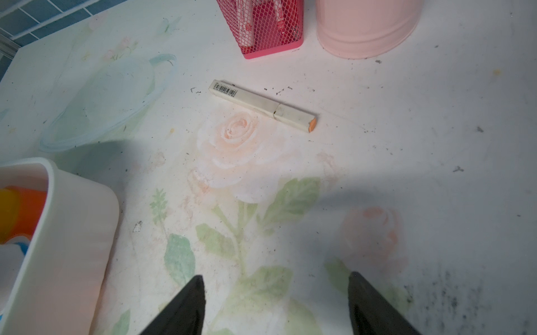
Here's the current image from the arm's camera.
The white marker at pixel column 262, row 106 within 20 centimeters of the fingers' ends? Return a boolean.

True

